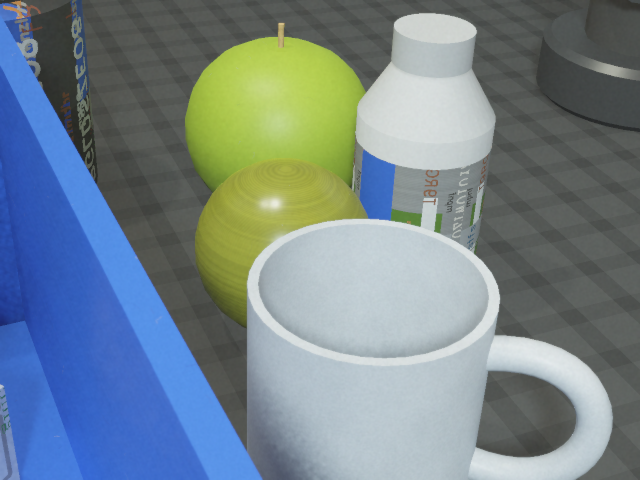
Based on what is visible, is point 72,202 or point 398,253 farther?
point 398,253

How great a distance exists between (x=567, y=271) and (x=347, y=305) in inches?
5.60

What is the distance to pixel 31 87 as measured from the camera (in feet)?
0.925

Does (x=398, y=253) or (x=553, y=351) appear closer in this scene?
(x=553, y=351)

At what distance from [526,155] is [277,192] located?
0.211m

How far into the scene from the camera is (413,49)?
35.6 cm

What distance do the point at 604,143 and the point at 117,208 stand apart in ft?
0.848

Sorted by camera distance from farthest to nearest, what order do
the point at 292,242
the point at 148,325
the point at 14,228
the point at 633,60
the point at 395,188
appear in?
the point at 633,60, the point at 395,188, the point at 14,228, the point at 292,242, the point at 148,325

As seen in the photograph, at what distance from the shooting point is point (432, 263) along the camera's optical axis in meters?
0.310

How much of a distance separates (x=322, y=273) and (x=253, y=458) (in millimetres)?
61

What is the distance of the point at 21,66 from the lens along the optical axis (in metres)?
0.294

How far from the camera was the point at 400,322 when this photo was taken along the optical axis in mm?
327

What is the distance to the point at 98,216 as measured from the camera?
0.226 m

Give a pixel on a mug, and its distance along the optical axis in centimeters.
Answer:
(392, 400), 26.0 centimeters

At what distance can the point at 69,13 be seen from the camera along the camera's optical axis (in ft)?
1.339

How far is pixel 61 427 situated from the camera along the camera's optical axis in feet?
1.096

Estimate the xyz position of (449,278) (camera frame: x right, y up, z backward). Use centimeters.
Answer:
(4.0, -1.2, -30.7)

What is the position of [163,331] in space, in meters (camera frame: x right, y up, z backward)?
(-0.030, -0.017, -0.192)
